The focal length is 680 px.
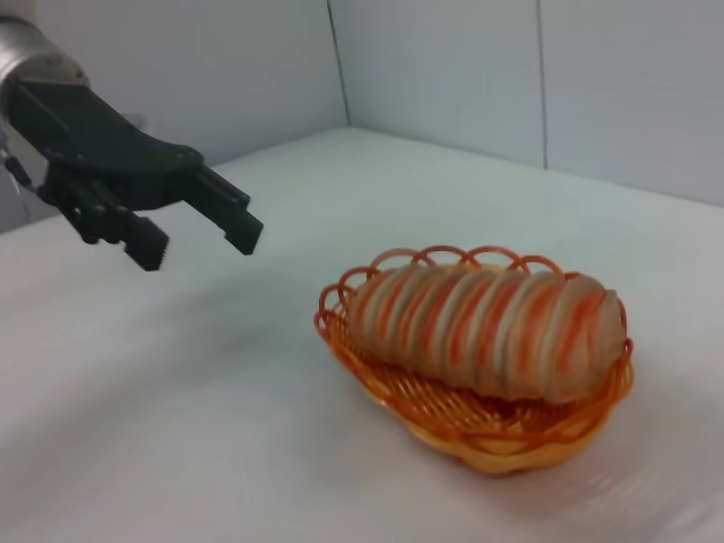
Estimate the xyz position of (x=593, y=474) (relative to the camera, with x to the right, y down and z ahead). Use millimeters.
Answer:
(100, 90, 308)

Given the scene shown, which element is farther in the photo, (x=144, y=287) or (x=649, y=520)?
(x=144, y=287)

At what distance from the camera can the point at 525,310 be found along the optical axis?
12.51 inches

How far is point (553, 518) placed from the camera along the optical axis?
0.951ft

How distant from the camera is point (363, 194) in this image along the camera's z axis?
2.351 feet

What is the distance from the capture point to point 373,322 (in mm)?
371

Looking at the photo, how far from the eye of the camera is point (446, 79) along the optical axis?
77.8cm

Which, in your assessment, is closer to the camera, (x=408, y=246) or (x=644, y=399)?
(x=644, y=399)

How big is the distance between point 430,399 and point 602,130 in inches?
14.17

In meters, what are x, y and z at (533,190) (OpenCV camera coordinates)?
(0.152, -0.076, 0.637)

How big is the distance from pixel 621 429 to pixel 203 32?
2.495ft

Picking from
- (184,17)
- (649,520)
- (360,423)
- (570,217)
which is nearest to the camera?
(649,520)

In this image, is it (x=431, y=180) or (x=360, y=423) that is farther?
(x=431, y=180)

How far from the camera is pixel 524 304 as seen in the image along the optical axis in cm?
32.0

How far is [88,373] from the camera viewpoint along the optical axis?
1.543 ft

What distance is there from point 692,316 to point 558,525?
0.182m

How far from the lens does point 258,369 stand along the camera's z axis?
1.432ft

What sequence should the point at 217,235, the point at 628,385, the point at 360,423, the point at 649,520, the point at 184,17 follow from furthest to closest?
the point at 184,17 → the point at 217,235 → the point at 360,423 → the point at 628,385 → the point at 649,520

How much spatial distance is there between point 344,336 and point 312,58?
26.19 inches

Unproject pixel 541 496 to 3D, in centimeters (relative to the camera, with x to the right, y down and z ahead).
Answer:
(7.5, 9.8, 30.2)

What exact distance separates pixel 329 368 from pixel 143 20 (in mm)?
625

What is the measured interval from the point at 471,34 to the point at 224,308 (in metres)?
0.397

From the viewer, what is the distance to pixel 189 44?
89.0 cm
